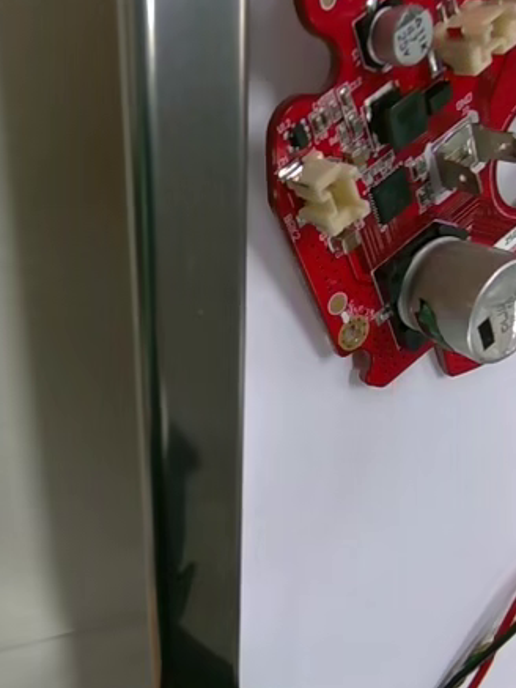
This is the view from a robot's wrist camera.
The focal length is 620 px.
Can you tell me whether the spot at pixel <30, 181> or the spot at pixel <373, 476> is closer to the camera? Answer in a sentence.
The spot at pixel <30, 181> is closer to the camera.
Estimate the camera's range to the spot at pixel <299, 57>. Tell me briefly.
Depth: 10.4 centimetres.
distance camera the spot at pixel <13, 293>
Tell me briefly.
Around 9.1 centimetres.
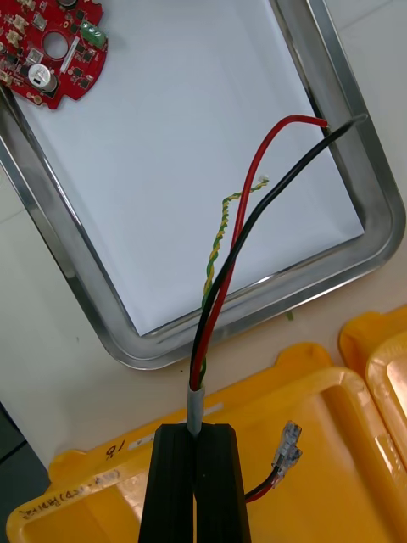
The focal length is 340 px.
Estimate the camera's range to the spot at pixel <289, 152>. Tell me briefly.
Depth: 27.0 centimetres.
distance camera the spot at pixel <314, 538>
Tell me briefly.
Around 33.6 centimetres.
